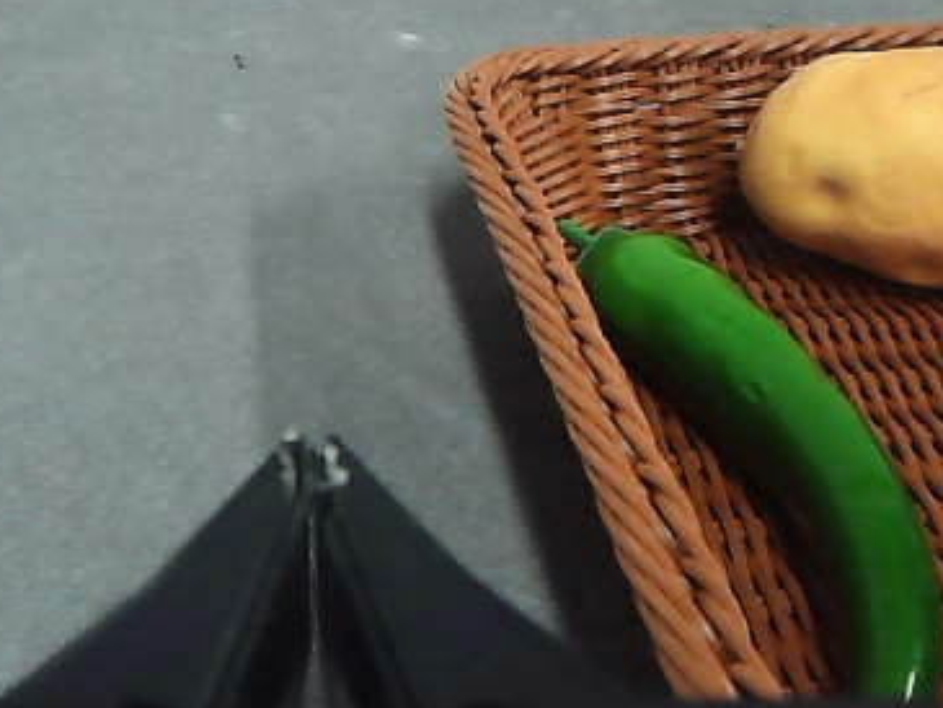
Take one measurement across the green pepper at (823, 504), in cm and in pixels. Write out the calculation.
Real size ≈ 12.4 cm
Edge pixels: (636, 233), (940, 673)
Size in pixels = √((940 − 636)² + (673 − 233)²) = 535 px
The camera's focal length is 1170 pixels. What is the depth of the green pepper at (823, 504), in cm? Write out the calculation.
Depth = focal length × real size / size in pixels = 1170 × 12.4 / 535 = 27.1 cm
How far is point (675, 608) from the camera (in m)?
0.191
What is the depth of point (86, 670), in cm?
8.2
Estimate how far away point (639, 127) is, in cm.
36.2
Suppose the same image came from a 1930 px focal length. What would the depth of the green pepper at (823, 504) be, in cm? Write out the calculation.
Depth = focal length × real size / size in pixels = 1930 × 12.4 / 535 = 44.7 cm
